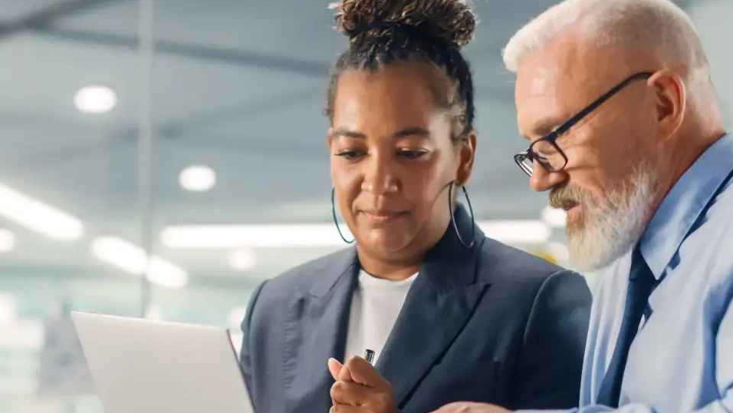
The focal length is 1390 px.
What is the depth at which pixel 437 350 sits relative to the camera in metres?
1.66

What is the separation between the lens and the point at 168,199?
4.60 meters

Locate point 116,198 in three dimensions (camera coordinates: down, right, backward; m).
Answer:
(-0.03, -0.81, -4.52)

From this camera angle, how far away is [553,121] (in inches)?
57.4

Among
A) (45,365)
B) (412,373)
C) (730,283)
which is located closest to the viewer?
(730,283)

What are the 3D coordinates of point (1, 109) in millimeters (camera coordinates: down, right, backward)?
(-296, -1119, -4291)

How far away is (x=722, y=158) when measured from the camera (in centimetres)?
143

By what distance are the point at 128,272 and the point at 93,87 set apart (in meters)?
0.60

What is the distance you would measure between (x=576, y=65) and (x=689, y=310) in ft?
0.95

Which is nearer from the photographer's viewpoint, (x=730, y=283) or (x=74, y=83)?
(x=730, y=283)

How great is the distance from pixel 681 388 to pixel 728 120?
14.7 feet

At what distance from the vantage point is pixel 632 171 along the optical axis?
144 centimetres

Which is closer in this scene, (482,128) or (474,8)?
(474,8)

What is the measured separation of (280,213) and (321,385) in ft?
10.1

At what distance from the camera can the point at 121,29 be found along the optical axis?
4.57 m

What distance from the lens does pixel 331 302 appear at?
1.77m

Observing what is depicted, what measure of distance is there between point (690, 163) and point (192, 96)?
338 cm

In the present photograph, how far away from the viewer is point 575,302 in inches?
66.7

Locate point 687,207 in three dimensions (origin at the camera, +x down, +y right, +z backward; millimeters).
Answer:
(1, 327, -1414)

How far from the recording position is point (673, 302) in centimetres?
136

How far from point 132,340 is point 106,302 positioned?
2.99 meters

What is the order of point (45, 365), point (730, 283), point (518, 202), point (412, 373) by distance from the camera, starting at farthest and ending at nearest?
point (518, 202) → point (45, 365) → point (412, 373) → point (730, 283)
